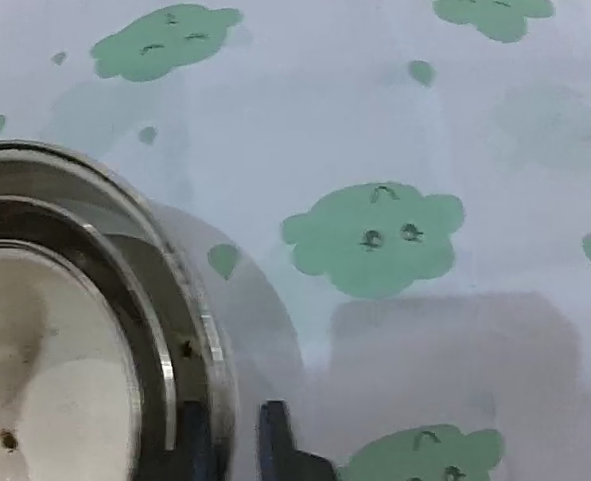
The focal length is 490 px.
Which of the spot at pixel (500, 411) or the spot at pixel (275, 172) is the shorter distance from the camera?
The spot at pixel (500, 411)
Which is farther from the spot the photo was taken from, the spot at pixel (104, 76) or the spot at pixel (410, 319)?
The spot at pixel (104, 76)
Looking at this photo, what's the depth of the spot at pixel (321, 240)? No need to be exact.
0.18 m
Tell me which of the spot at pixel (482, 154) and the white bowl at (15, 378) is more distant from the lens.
The spot at pixel (482, 154)
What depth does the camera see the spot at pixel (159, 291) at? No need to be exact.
0.12 m
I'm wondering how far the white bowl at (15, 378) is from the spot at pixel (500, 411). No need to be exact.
0.18 m
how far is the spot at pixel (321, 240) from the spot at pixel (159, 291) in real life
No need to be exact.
0.08 m
